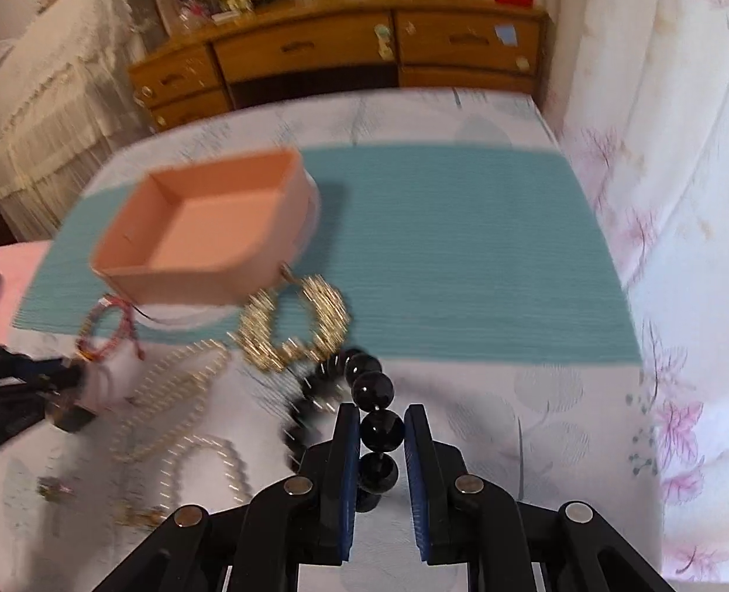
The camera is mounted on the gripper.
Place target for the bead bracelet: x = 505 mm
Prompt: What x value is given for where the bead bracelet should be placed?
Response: The bead bracelet should be placed at x = 505 mm.

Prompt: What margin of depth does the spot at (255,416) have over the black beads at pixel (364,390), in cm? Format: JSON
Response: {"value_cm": 8.4}

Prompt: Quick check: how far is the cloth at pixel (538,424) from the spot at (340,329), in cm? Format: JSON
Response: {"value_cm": 13.0}

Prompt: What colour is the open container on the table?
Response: The open container is a peach or light orange colour.

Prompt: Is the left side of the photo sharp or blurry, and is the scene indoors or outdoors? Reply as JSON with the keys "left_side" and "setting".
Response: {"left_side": "blurry", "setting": "indoors"}

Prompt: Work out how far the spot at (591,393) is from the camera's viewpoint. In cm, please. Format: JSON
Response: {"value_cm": 17.5}

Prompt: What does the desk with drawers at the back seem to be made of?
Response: It seems to be made of wood.

